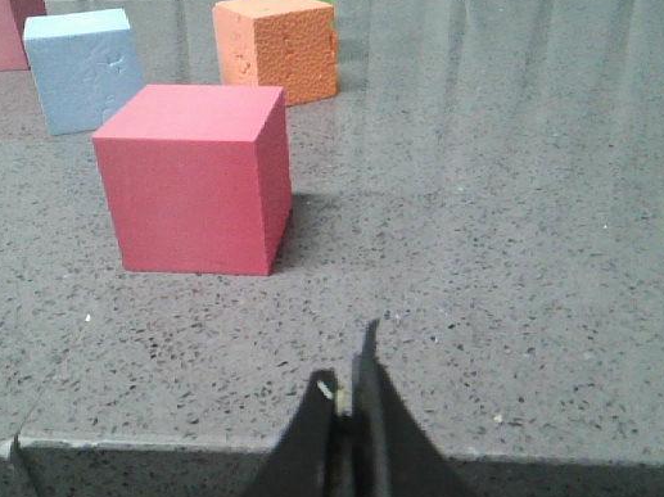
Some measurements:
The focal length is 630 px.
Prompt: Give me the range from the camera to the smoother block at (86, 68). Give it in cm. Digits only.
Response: 39

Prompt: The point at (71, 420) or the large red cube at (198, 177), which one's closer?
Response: point at (71, 420)

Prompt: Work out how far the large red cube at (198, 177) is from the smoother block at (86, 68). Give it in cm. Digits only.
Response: 19

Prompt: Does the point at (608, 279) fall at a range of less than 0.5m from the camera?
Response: Yes

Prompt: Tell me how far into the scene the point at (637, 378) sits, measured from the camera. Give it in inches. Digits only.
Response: 8

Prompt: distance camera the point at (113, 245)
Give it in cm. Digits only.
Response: 28

